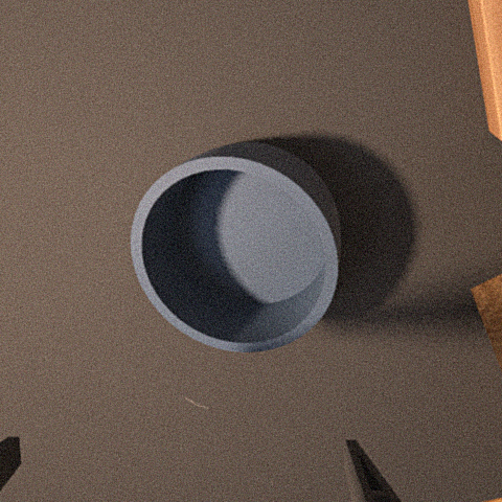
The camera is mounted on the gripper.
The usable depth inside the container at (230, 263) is 0.026 metres.
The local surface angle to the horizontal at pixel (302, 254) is 0°.
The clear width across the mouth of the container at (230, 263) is 0.062 metres.
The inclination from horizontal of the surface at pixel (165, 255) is 88°.
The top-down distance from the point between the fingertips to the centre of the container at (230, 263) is 0.031 metres.
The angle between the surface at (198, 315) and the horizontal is 89°.
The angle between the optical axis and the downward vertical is 28°.
